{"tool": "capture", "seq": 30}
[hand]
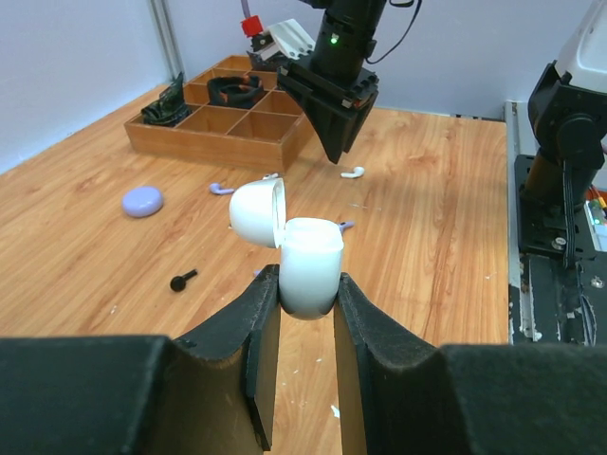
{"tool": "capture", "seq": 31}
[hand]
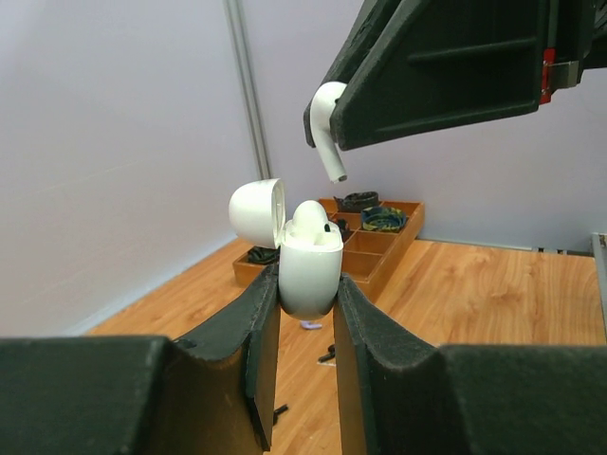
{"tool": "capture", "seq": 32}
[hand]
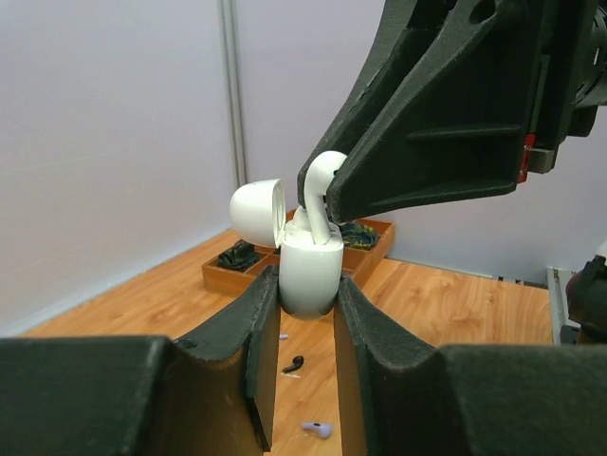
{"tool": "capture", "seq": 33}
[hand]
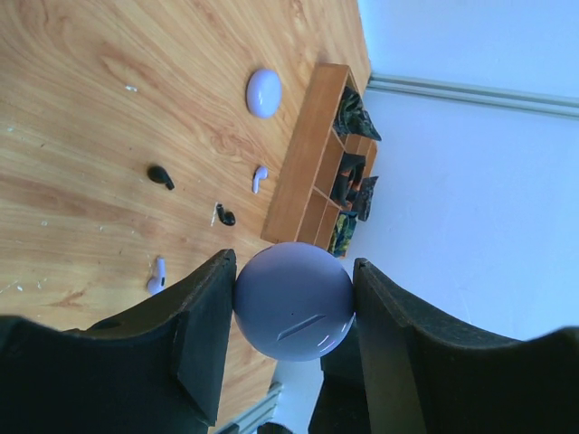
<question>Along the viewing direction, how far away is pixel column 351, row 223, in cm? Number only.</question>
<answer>68.6</answer>
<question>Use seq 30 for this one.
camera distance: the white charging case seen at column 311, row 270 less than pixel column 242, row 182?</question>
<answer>yep</answer>
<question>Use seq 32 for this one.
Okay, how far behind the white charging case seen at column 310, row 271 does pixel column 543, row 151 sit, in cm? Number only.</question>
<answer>2.9</answer>
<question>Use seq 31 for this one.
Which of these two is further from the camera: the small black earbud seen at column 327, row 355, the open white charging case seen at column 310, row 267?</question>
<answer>small black earbud</answer>
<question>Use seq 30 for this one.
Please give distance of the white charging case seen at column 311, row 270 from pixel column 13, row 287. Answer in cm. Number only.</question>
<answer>41.5</answer>
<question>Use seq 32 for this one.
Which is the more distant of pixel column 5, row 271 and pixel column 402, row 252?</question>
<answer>pixel column 402, row 252</answer>
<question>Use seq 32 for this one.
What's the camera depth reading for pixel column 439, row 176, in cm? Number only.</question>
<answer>13.4</answer>
